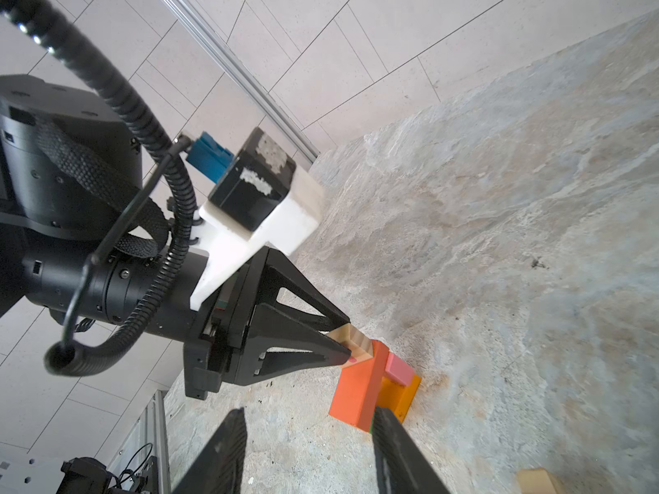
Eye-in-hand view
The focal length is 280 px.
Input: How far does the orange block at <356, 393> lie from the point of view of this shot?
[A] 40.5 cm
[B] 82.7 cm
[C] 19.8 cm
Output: C
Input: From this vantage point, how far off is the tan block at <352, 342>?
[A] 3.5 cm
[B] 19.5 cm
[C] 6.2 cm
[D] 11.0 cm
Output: B
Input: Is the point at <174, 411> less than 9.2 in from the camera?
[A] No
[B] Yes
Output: A
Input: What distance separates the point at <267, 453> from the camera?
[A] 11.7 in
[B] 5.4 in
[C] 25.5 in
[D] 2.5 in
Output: A
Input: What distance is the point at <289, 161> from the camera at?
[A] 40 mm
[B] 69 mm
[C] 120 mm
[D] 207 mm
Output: C
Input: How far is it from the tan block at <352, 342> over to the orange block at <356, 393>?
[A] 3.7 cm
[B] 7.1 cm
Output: A
